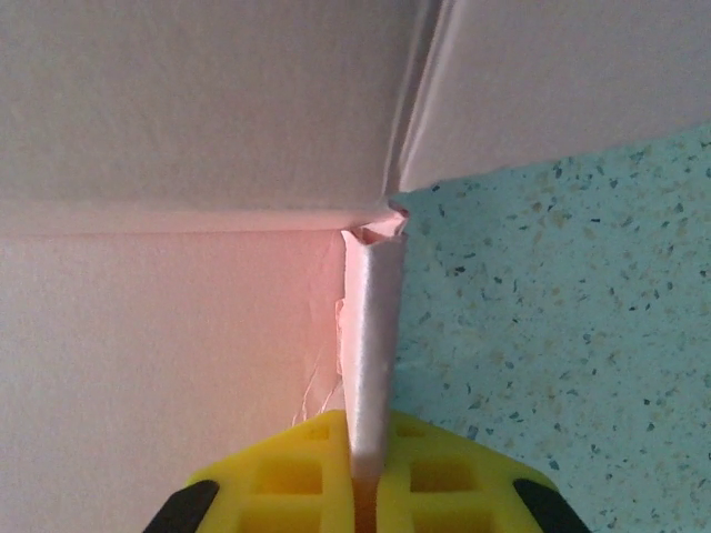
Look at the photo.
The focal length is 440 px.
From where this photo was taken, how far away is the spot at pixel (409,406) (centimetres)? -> 11.1 cm
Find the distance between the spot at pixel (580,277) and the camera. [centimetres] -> 11.2 cm
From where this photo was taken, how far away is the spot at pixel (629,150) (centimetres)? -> 10.8 cm
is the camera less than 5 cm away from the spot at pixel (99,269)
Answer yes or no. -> no
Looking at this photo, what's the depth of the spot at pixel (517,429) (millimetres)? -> 117 mm
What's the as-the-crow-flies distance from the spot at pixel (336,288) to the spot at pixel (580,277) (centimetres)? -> 6.4 cm
